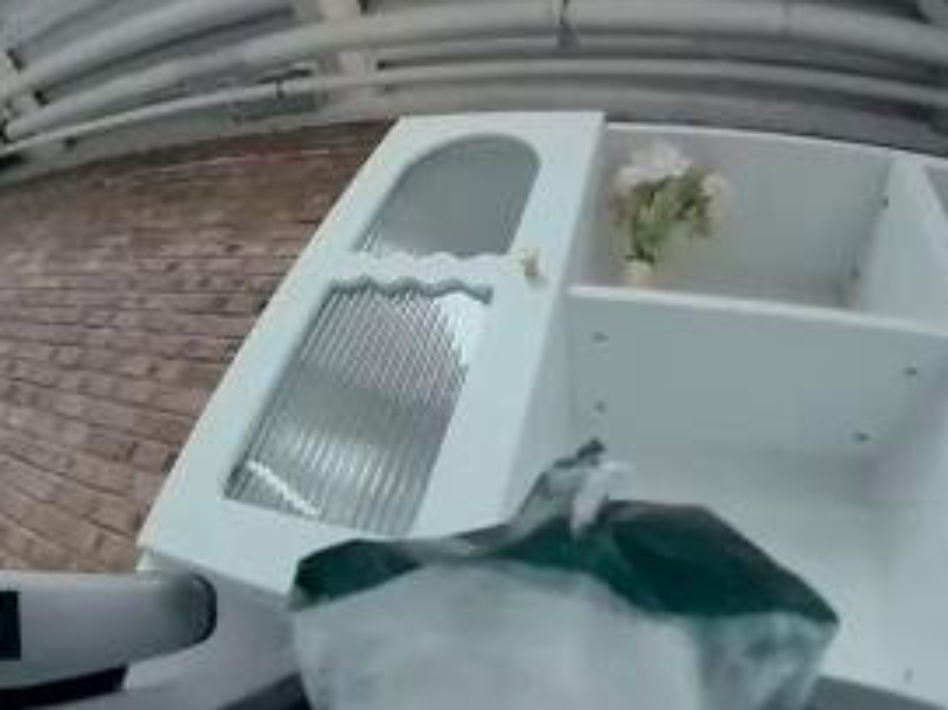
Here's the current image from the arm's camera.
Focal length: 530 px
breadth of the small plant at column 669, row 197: 0.139 m
